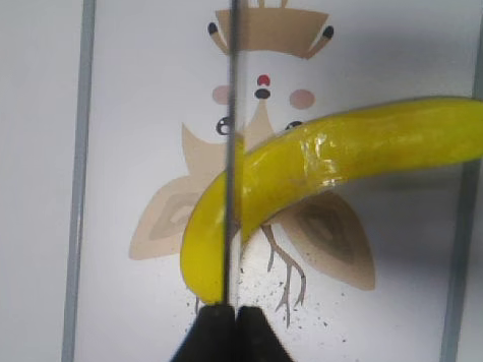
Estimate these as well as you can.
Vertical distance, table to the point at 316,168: 2.9 cm
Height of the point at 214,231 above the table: 3.1 cm
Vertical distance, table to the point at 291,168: 3.0 cm
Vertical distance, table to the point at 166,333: 0.0 cm
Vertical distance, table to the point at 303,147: 3.0 cm
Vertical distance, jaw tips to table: 16.6 cm
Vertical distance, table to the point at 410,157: 2.6 cm
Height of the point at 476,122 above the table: 2.5 cm
